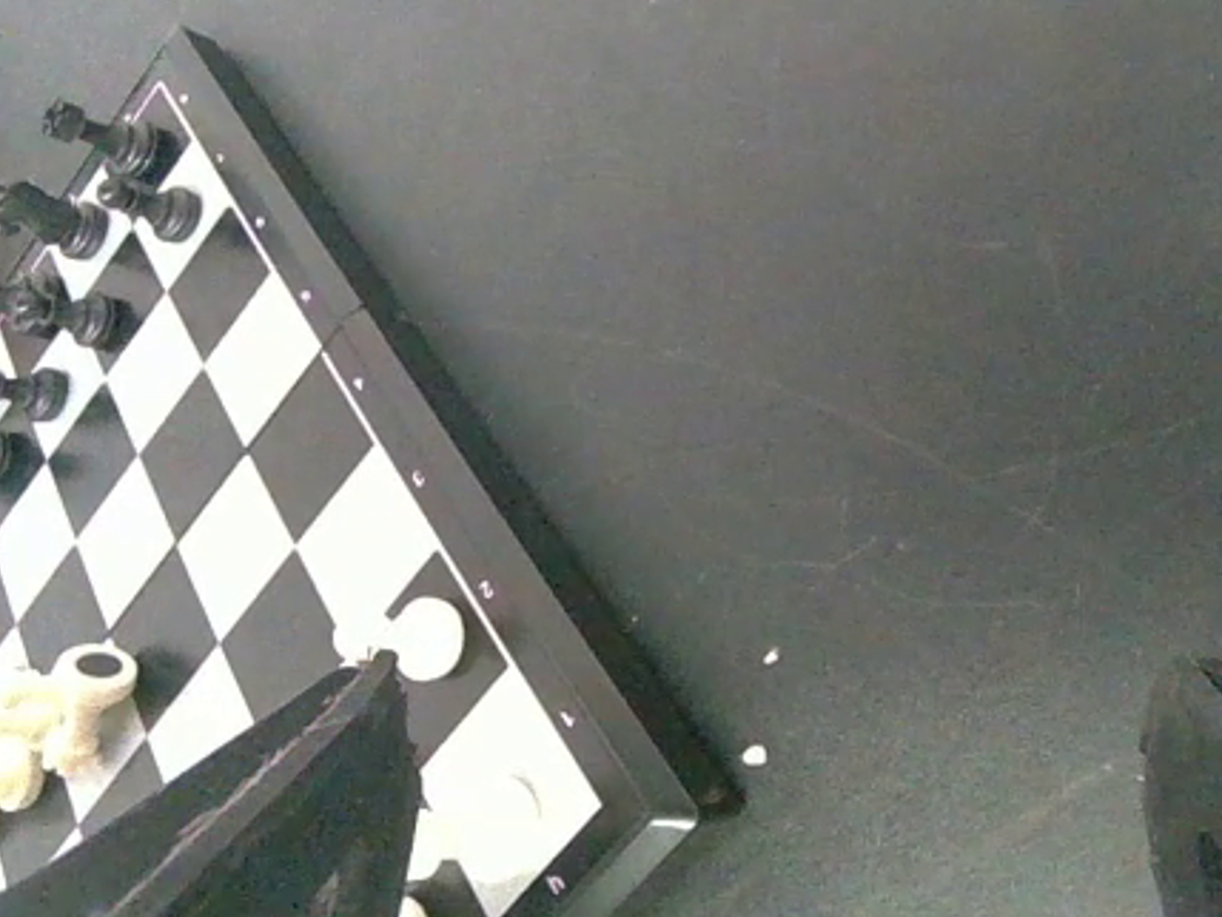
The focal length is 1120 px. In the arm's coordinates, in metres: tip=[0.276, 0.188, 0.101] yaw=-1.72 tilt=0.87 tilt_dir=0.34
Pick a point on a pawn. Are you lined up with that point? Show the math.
Pawn: at (172, 212)
Spot straight below the gripper: (1075, 697)
Gap right in the image ≈ -0.221 m
Gap up in the image ≈ 0.120 m
Image right, in the arm's axes = (cos(yaw), sin(yaw)) = (cos(-1.72), sin(-1.72)) = (-0.149, -0.989)
Image up, in the arm's axes = (-sin(yaw), cos(yaw)) = (0.989, -0.149)
Move = gap right × image right + gap up × image up = -0.221 × (-0.149, -0.989) + 0.120 × (0.989, -0.149) = (0.152, 0.201) m
New position = tip + move = (0.276, 0.188) + (0.152, 0.201) = (0.428, 0.389) m
Distance to move = √(0.152² + 0.201²) = 0.252 m
Lined up (within 0.02 m)? 0.252 ≥ 0.02, so no
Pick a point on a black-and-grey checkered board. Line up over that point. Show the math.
Black-and-grey checkered board: at (217, 505)
Spot straight below the gripper: (1075, 697)
Gap right in the image ≈ -0.198 m
Gap up in the image ≈ 0.042 m
Image right, in the arm's axes = (cos(yaw), sin(yaw)) = (cos(-1.72), sin(-1.72)) = (-0.149, -0.989)
Image up, in the arm's axes = (-sin(yaw), cos(yaw)) = (0.989, -0.149)
Move = gap right × image right + gap up × image up = -0.198 × (-0.149, -0.989) + 0.042 × (0.989, -0.149) = (0.071, 0.190) m
New position = tip + move = (0.276, 0.188) + (0.071, 0.190) = (0.347, 0.378) m
Distance to move = √(0.071² + 0.190²) = 0.203 m
Already lined up (within 0.02 m)? 0.203 ≥ 0.02, so no
